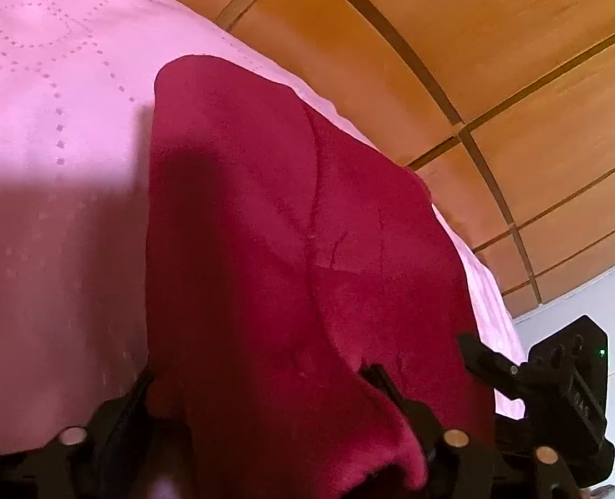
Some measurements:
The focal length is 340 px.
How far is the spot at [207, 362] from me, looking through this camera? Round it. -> 0.09 metres
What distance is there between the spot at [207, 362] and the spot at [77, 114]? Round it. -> 0.12 metres
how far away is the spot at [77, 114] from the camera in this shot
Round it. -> 0.12 metres
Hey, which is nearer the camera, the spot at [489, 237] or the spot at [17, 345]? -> the spot at [17, 345]
